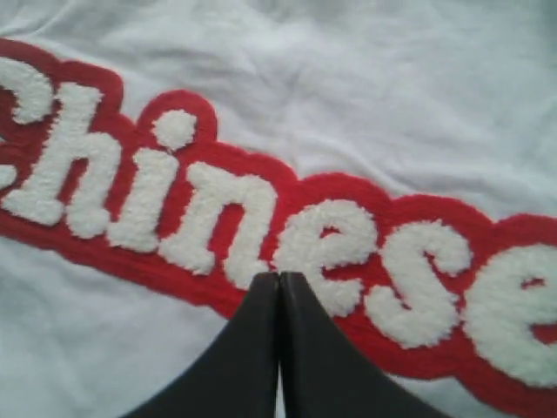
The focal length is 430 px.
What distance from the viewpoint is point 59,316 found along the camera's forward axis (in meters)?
0.181

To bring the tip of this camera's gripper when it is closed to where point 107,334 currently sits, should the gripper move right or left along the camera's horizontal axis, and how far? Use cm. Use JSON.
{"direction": "left", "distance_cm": 7.1}

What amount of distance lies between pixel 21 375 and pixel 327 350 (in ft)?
0.518

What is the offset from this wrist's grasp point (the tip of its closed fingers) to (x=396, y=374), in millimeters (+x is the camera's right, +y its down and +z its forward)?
(42, 36, 40)

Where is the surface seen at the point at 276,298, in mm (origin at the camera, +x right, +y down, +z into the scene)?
(0, 25, 99)

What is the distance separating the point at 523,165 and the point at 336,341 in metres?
0.127

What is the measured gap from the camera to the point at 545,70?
0.173 meters

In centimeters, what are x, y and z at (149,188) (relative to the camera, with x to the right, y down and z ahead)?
(-5.7, -0.1, 19.1)

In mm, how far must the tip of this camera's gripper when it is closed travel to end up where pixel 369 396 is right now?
58

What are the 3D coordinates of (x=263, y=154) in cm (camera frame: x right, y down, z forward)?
(-0.6, -1.6, 18.9)

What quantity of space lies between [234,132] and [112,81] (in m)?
0.066

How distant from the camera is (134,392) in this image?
0.169 m

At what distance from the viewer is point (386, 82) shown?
183 mm

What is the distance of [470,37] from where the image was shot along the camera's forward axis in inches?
7.12

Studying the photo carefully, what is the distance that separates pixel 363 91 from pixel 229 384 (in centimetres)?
14.4

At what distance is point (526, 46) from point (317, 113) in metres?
0.088

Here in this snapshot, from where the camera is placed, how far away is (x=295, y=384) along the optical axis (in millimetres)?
69

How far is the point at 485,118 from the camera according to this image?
174 millimetres

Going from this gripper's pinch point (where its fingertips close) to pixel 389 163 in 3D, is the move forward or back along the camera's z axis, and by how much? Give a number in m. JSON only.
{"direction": "forward", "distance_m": 0.058}

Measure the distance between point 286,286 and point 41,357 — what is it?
132 millimetres

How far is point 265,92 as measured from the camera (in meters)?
0.191

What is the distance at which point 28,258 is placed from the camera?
0.622 feet
